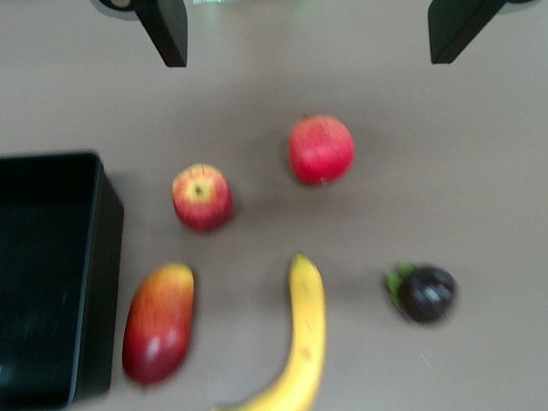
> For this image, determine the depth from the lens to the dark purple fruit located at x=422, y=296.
390 millimeters
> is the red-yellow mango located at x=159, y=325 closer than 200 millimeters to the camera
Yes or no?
no
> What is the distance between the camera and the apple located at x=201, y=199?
435 millimeters
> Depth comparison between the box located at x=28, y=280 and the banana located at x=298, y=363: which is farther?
the box
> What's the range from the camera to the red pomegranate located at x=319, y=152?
452 millimeters
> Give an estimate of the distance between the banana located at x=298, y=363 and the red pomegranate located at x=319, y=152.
221 millimeters
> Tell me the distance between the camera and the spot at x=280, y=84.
577 millimeters
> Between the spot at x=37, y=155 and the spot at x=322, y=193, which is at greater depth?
the spot at x=322, y=193
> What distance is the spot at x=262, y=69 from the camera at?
588 millimeters
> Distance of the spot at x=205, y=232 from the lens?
480 millimeters
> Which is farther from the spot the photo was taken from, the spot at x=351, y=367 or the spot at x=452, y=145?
the spot at x=452, y=145
